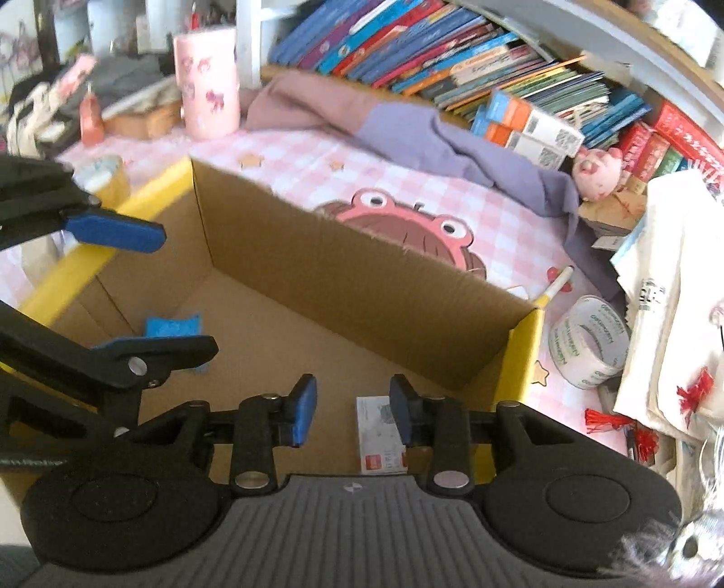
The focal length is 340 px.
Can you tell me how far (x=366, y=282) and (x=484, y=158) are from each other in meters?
0.32

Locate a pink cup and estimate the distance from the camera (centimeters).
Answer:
(207,82), 34.3 centimeters

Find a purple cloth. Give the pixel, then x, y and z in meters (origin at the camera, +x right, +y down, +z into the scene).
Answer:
(407, 131), at (0.073, -0.217, 0.390)

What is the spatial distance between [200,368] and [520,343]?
0.686ft

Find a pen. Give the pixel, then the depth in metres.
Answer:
(559, 283), 0.318 metres

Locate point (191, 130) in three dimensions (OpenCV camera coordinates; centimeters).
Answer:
(-22.8, -24.5, 40.2)

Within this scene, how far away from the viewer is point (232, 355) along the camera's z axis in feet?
0.79

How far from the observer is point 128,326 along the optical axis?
0.21 metres

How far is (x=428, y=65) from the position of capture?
1.391ft

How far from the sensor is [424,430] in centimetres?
9.0

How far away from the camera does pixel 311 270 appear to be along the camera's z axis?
0.21 metres

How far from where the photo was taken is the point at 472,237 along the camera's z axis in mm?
353

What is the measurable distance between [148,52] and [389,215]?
2.482 ft

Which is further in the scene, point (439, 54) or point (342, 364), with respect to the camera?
point (439, 54)

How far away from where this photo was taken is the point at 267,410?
0.09 metres

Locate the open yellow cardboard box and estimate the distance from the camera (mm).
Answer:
(525, 358), 136 mm

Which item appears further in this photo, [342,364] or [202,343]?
[342,364]

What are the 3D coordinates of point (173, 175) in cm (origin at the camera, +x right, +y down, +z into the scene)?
(-11.4, -8.1, 18.6)

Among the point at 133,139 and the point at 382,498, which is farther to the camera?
the point at 133,139

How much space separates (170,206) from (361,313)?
148 millimetres

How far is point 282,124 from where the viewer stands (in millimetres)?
432

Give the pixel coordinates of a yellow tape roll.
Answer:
[107,174]
